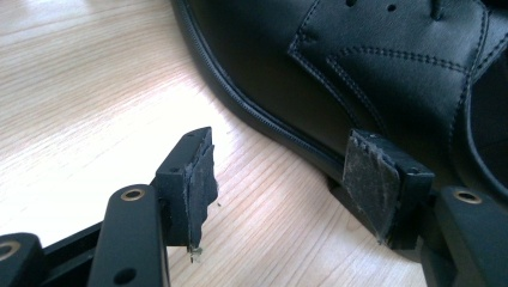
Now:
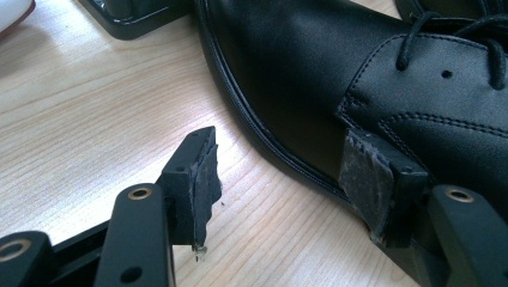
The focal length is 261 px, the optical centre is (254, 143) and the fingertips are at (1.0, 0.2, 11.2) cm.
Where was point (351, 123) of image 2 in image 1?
[302, 61]
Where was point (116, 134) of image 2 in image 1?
[77, 76]
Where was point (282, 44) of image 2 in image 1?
out of view
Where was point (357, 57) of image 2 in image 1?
out of view
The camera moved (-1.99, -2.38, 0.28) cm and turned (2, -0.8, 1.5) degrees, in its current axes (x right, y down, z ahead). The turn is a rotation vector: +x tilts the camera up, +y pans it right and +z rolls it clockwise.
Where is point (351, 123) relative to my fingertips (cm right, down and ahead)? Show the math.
In image 1: (302, 61)
Lens distortion: small
With the camera's turn undone = (302, 61) rotated by (-2, 0.8, -1.5) degrees = (303, 69)
Parallax in y = 69 − 123 = -54 px
Pixels from centre = 69 − 143 = -74 px
Depth = (focal length × move down − pixels from centre × move ahead) ÷ parallax = (261 × (-2.38) − (-74) × 0.28) ÷ (-54) = (-621.18 − (-20.72)) ÷ (-54) = -600.46 ÷ (-54) = 11.1 cm
Right of the camera = (x − centre x) × depth ÷ focal length = (351 − 254) × 11.1 ÷ 261 = 4.1 cm
Down from the camera = (y − centre y) × depth ÷ focal length = (123 − 143) × 11.1 ÷ 261 = -0.9 cm
From the fingertips = (right, down, depth) − fingertips = (4.1, -0.9, 11.1) − (1.0, 0.2, 11.2) = (3.1, -1.1, -0.1) cm
If I closed now, would that point be between the fingertips? maybe
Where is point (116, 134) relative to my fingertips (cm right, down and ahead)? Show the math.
In image 1: (77, 76)
Lens distortion: small
With the camera's turn undone = (77, 76) rotated by (-2, 0.8, -1.5) degrees = (82, 91)
Parallax in y = 91 − 134 = -43 px
Pixels from centre = 91 − 143 = -52 px
Depth = (focal length × move down − pixels from centre × move ahead) ÷ parallax = (261 × (-2.38) − (-52) × 0.28) ÷ (-43) = (-621.18 − (-14.56)) ÷ (-43) = -606.62 ÷ (-43) = 14.1 cm
Right of the camera = (x − centre x) × depth ÷ focal length = (116 − 254) × 14.1 ÷ 261 = -7.5 cm
Down from the camera = (y − centre y) × depth ÷ focal length = (134 − 143) × 14.1 ÷ 261 = -0.5 cm
From the fingertips = (right, down, depth) − fingertips = (-7.5, -0.5, 14.1) − (1.0, 0.2, 11.2) = (-8.5, -0.7, 2.9) cm
If I closed now, would that point be between the fingertips? no
